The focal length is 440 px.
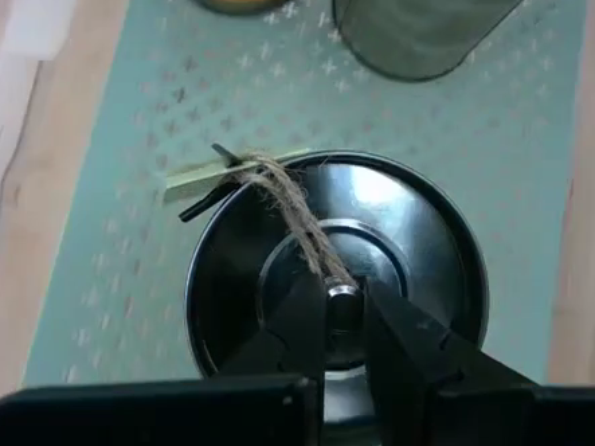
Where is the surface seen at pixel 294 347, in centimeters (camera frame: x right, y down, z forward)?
(0.0, 2.0, 6.9)

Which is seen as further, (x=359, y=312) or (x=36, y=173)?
(x=36, y=173)

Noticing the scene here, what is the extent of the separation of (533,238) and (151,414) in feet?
0.81

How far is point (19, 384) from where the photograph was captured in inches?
13.46

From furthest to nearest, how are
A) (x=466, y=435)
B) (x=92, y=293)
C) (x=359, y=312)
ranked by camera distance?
(x=92, y=293), (x=359, y=312), (x=466, y=435)

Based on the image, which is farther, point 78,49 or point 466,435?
point 78,49

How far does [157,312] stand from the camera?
222 millimetres

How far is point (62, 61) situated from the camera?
38.4cm

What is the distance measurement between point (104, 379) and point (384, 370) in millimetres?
178

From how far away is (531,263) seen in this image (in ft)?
0.77

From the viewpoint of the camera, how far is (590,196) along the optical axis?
1.384ft

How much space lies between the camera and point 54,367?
0.21 metres

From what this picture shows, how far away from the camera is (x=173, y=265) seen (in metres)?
0.23

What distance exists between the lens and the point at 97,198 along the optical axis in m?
0.23

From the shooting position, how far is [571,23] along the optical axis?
233 mm

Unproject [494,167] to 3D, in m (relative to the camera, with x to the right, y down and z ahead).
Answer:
(0.109, -0.031, 0.236)

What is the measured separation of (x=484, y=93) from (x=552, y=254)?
0.10m

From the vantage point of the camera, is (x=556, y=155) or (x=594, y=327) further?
(x=594, y=327)

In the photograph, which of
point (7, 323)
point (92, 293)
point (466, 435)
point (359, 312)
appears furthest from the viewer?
point (7, 323)

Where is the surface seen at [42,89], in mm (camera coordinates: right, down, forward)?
(-220, -115, 377)

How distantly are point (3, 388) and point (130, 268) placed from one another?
0.21 m

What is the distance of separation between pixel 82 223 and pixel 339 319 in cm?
17.1

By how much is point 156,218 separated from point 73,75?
238mm
